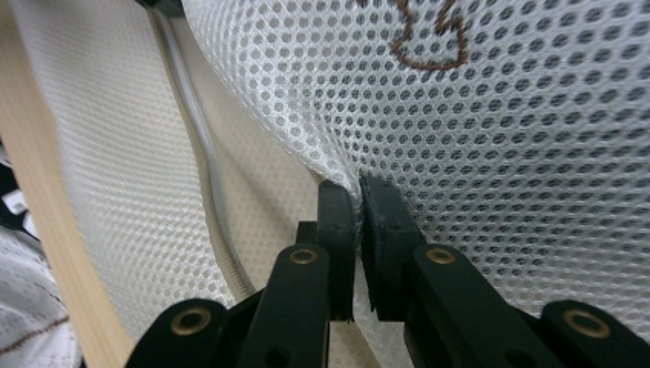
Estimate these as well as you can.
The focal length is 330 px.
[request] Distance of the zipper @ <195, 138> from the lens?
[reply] roughly 0.163m
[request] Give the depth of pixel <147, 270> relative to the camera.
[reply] roughly 0.145m
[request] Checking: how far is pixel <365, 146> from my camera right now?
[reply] roughly 0.103m
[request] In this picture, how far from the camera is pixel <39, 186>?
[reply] roughly 0.179m
